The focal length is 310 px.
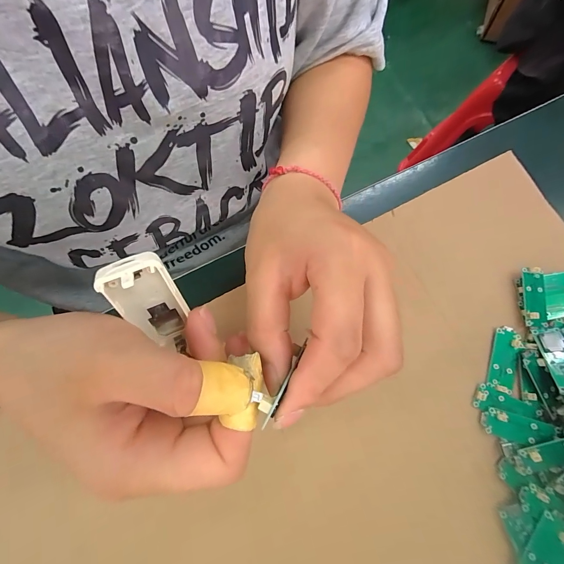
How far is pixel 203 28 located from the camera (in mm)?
150

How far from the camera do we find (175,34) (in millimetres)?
148

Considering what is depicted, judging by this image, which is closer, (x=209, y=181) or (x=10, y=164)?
(x=10, y=164)

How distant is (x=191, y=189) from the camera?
0.219m

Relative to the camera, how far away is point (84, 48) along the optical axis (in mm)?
130

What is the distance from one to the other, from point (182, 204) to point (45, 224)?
0.269ft

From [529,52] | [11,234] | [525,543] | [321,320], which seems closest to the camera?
[321,320]

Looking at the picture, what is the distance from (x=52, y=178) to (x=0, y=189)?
2.3cm

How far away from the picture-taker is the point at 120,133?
167 millimetres

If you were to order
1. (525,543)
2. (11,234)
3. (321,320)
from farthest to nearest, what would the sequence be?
(525,543)
(11,234)
(321,320)

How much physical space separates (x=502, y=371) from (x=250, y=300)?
21.7cm

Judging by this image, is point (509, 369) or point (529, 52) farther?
point (529, 52)

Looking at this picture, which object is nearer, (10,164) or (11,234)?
(10,164)

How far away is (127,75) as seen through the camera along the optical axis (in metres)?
0.143

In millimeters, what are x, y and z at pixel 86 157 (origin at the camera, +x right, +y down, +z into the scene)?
(-106, -67, 168)

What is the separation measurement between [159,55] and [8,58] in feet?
0.200

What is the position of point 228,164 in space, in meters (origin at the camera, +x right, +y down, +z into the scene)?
(-0.037, -0.082, 0.216)

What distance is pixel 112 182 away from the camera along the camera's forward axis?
184mm

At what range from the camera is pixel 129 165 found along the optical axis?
0.181 metres

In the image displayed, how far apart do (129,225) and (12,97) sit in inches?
3.45

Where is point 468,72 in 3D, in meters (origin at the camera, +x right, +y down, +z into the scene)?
(0.741, -0.831, 1.228)

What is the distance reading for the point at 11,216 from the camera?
167 mm

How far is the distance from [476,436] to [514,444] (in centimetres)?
2.5
